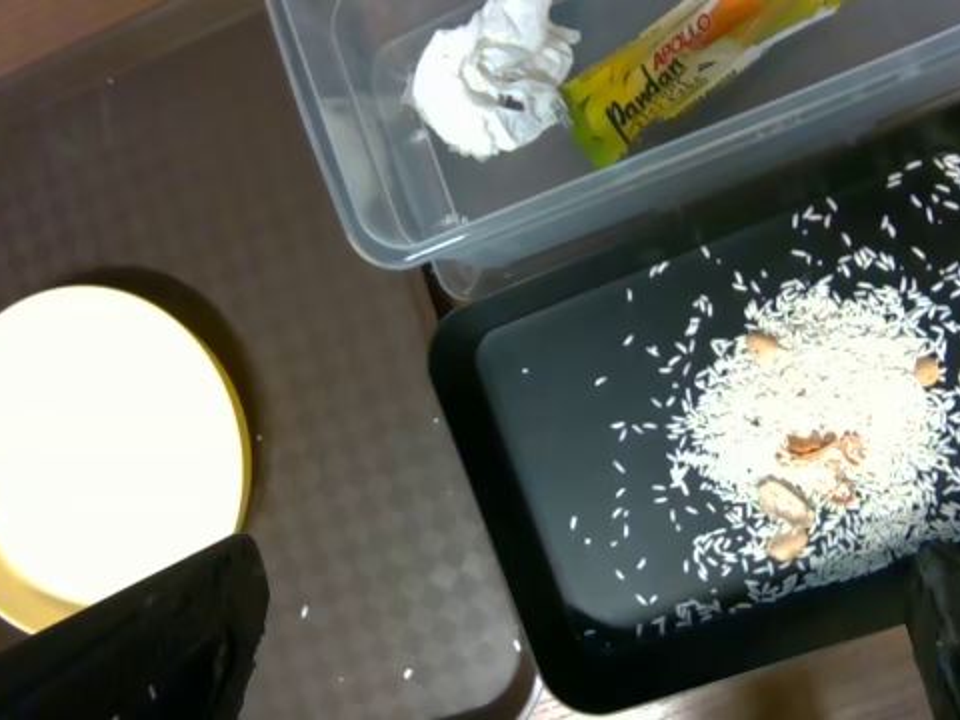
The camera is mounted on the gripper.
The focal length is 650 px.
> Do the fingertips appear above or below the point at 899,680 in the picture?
In the picture, the fingertips are above the point at 899,680.
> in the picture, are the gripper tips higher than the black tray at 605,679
Yes.
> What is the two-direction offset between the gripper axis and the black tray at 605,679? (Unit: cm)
Go 1.2 centimetres to the right and 18.5 centimetres down.
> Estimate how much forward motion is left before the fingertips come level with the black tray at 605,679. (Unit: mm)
The black tray at 605,679 is 136 millimetres ahead.
